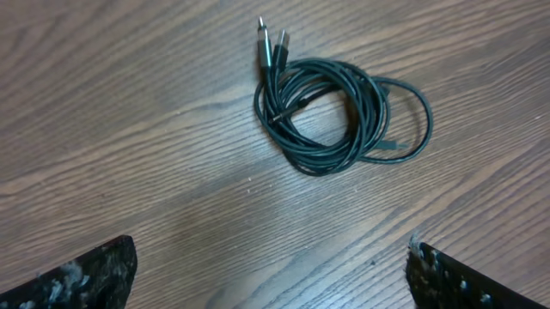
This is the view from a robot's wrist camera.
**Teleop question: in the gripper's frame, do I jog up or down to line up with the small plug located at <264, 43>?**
up

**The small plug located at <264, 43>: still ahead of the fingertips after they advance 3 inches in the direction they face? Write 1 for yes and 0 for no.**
1

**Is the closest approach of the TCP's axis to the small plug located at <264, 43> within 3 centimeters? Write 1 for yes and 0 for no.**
0

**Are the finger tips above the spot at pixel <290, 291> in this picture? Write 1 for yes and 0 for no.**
1

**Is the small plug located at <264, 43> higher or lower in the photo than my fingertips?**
higher

